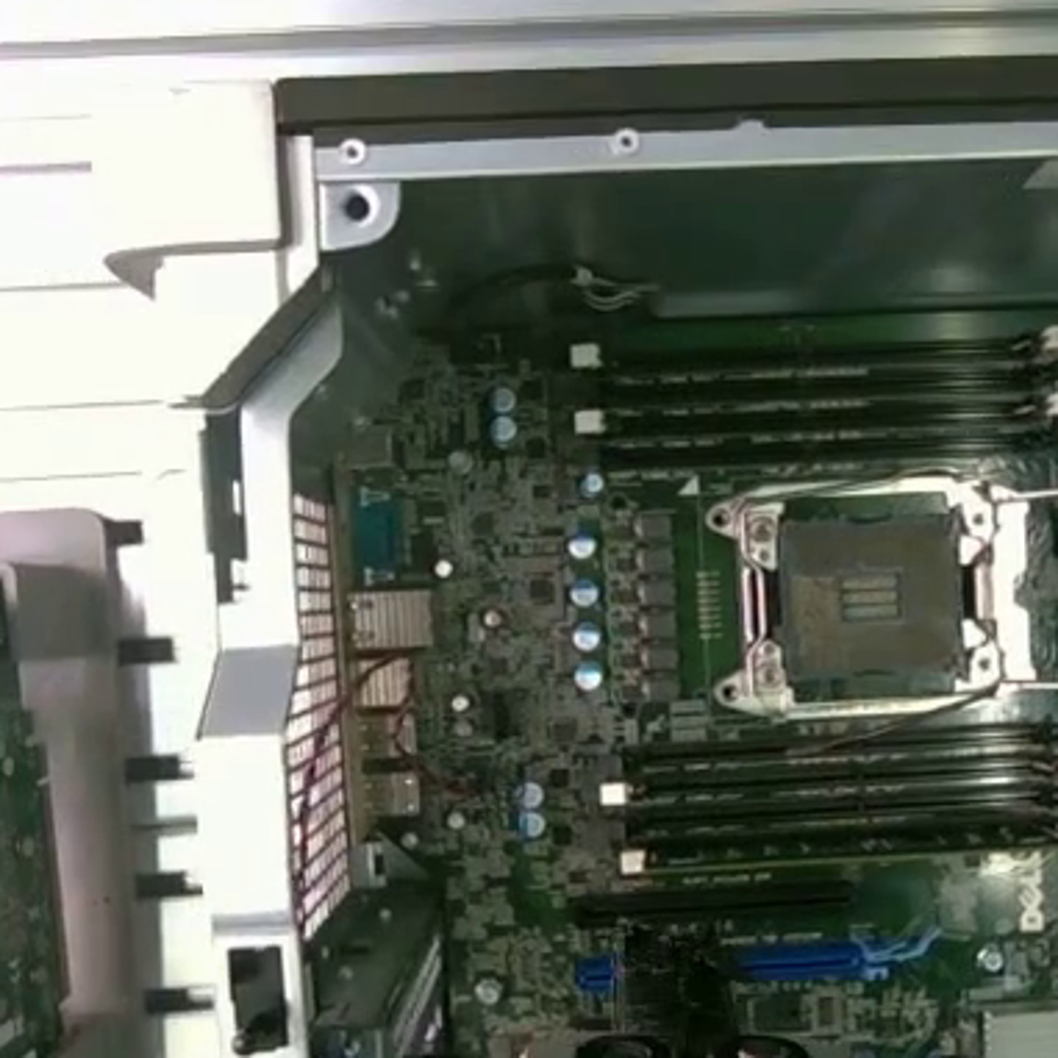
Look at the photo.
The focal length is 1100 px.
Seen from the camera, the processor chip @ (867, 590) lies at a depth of 0.35m.
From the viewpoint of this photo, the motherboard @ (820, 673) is 0.35m away.
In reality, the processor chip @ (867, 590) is 0.06m wide.
